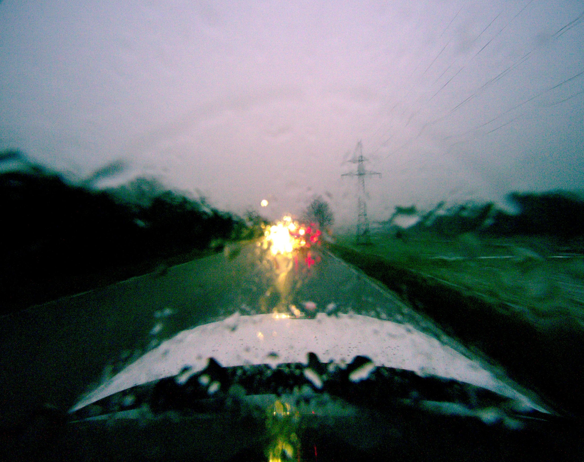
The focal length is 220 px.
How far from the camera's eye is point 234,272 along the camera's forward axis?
8360mm

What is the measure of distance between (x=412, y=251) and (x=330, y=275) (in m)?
42.8

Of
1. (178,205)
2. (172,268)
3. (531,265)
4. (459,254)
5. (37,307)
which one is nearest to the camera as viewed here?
(37,307)

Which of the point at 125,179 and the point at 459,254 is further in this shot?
the point at 459,254

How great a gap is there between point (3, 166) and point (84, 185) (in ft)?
8.10

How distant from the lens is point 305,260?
18721mm

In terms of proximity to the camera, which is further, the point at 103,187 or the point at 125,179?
the point at 125,179

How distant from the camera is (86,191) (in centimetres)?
1082

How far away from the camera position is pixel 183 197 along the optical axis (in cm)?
2151

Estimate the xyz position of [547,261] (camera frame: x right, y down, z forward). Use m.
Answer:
(33.28, 4.10, 28.87)

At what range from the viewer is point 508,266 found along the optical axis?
83.5ft

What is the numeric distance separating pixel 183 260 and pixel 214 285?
273 inches

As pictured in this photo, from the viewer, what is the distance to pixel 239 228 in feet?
117

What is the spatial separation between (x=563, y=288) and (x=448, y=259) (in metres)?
16.3

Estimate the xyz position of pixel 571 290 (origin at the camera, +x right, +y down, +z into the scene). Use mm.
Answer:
(20027, 4365, 15916)

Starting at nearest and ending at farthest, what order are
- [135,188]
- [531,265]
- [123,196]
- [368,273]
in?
1. [368,273]
2. [123,196]
3. [135,188]
4. [531,265]

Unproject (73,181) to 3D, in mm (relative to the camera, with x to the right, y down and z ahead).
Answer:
(-11058, -2374, 10851)

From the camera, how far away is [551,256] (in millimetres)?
33745

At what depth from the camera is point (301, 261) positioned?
18836 mm

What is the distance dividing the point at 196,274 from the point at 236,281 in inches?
80.3

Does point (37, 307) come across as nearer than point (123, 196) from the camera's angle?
Yes

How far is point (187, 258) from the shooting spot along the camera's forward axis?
1359 cm

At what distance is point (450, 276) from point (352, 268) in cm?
1743
